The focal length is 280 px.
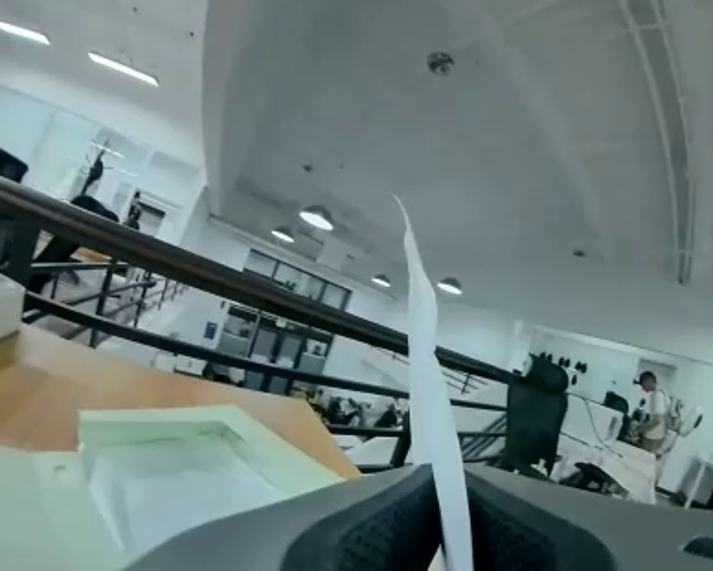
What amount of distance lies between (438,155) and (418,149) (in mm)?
264

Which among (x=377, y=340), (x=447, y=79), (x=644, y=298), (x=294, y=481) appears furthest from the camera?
(x=644, y=298)

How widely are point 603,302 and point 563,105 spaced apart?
355.3cm

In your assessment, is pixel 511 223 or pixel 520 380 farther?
pixel 511 223

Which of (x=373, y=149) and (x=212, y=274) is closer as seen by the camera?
(x=212, y=274)

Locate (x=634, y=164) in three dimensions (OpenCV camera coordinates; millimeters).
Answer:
(2759, -1451, 1940)

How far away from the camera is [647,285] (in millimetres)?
3041

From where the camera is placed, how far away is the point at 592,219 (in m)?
2.952

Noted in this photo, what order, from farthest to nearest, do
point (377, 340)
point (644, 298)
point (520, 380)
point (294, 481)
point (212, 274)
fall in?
point (644, 298) → point (520, 380) → point (377, 340) → point (212, 274) → point (294, 481)

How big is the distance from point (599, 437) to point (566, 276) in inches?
166.79

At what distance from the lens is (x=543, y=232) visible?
3.756m

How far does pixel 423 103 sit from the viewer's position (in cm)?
270.0

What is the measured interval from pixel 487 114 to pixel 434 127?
2.116 feet

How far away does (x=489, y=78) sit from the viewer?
2.104 metres

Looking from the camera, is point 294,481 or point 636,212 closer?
point 294,481

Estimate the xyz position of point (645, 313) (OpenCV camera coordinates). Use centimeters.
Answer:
(465.3, 26.3, 299.7)

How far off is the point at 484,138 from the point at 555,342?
4643 mm

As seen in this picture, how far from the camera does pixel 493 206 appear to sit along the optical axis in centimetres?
381.5

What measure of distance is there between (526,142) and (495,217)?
62.85 inches

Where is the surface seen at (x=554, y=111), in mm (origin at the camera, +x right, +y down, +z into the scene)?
(1733, -1769, 2057)

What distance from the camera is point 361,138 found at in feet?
11.728

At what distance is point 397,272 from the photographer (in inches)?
268.40

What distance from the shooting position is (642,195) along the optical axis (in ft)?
7.088
